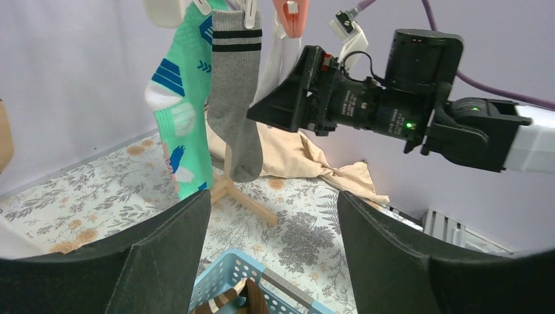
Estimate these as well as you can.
The way the white clip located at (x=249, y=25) must go, vertically in the frame, to land at the teal sock located at (x=178, y=87) is down.
To avoid the teal sock located at (x=178, y=87), the gripper should sidestep right.
To avoid the white clip, the gripper should sidestep right.
In image terms, to be aligned with the gripper, the grey black-striped sock located at (x=237, y=40) must travel to the right.
